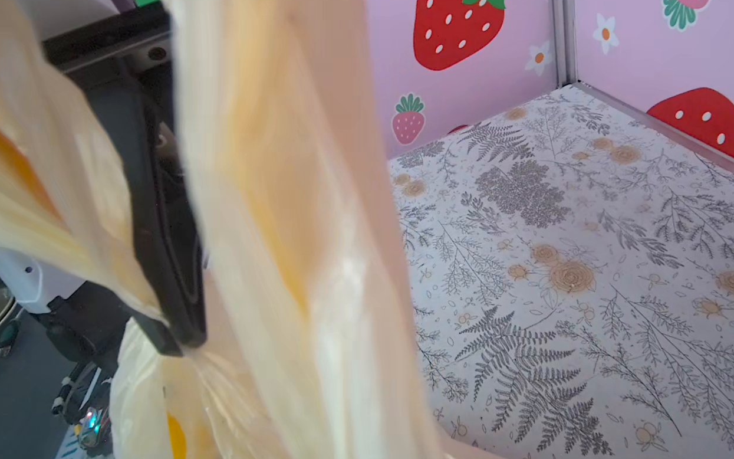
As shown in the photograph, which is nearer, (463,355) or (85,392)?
(463,355)

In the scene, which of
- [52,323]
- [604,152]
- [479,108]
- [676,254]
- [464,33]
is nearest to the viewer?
[676,254]

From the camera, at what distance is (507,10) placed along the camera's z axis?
0.671 m

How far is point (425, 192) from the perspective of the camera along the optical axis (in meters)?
0.615

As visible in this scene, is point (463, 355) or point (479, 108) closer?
point (463, 355)

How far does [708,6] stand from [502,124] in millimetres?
317

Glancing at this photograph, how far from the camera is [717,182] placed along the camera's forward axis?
0.427 metres

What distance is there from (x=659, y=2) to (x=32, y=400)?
0.979 meters

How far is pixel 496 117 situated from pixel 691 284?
0.423 m

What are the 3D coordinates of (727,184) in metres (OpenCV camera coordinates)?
(0.419, -0.049, 0.419)

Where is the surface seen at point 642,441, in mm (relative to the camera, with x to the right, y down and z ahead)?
(210, 150, 295)

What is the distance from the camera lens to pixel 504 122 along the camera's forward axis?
2.230 feet

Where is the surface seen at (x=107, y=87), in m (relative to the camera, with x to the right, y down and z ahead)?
(-0.076, -0.040, 0.121)

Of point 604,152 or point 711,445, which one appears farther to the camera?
point 604,152

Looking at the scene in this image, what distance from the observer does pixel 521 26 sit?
69.0 cm

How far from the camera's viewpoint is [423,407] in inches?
3.21

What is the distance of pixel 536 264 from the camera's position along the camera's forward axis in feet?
1.455

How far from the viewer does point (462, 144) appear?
0.677 m

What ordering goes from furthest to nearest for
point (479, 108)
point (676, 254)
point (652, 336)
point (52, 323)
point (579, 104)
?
point (479, 108) > point (579, 104) > point (52, 323) > point (676, 254) > point (652, 336)

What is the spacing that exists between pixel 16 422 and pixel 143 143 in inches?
24.90

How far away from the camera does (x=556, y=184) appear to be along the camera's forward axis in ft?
1.709

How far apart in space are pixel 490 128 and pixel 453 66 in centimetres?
13.5

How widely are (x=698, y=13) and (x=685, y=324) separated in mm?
366
